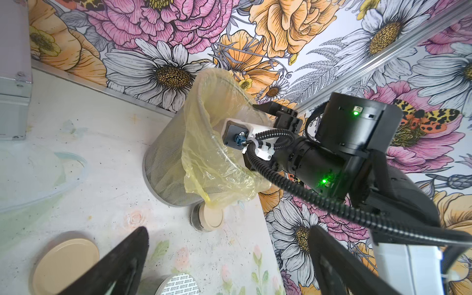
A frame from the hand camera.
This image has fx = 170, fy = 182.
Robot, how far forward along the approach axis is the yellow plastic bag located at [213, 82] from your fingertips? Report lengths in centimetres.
35.9 cm.
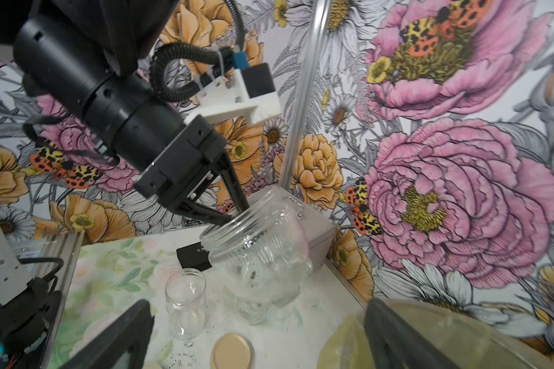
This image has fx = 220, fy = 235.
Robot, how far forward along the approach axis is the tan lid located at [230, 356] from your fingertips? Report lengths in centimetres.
18.5 cm.
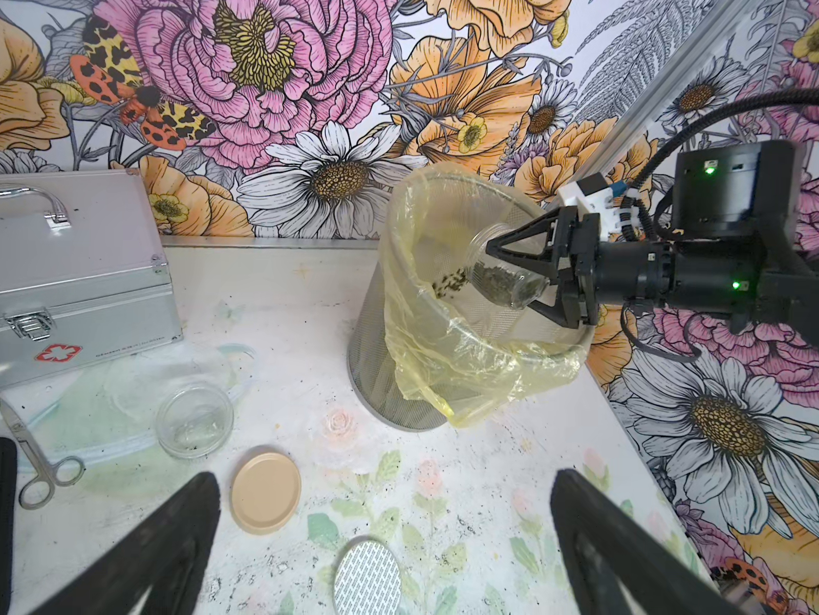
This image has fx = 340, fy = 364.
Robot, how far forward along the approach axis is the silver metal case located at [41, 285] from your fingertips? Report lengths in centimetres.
23.3 cm.
